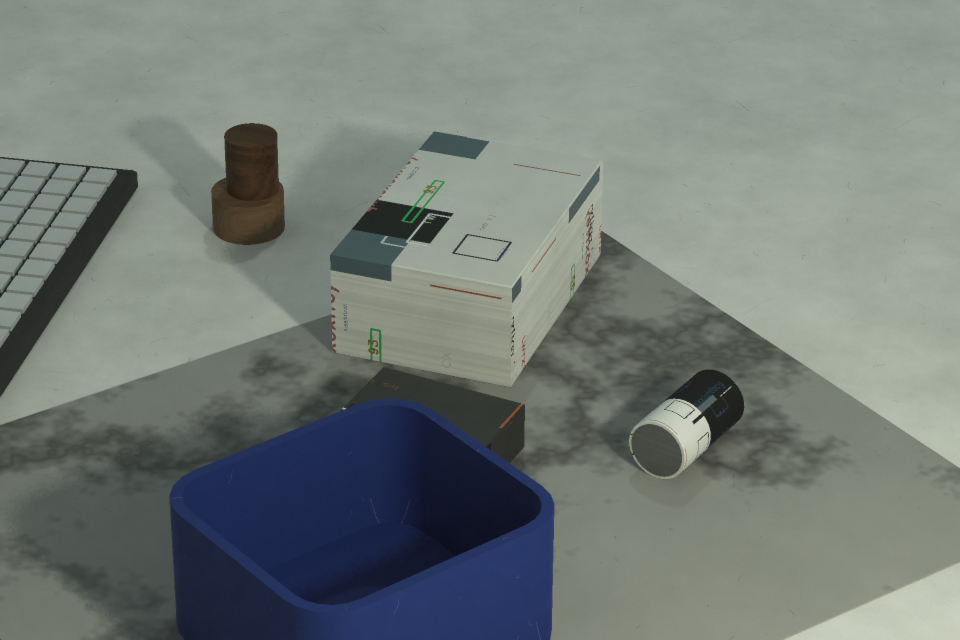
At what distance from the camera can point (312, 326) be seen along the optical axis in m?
1.610

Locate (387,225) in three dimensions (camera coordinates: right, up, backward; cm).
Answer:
(-5.0, 5.1, -158.1)

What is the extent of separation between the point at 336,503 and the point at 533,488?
0.120 meters

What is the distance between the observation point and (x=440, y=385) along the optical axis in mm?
1505

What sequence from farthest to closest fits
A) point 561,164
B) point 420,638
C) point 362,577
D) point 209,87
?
point 209,87
point 561,164
point 362,577
point 420,638

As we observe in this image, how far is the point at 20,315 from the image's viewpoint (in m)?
1.590

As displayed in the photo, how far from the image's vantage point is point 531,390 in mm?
1554

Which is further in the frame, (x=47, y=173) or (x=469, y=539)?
(x=47, y=173)

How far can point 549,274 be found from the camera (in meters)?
1.587

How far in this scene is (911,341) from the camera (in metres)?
1.601

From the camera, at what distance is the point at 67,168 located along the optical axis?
173.6cm

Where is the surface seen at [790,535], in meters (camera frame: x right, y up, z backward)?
(0.153, -0.106, -1.438)

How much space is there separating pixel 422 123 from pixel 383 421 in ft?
1.483

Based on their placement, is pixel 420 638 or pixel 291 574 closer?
pixel 420 638

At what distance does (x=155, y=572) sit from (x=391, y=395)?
6.48 inches

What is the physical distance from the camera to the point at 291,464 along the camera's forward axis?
138.7 cm

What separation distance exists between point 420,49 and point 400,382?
46.4 cm
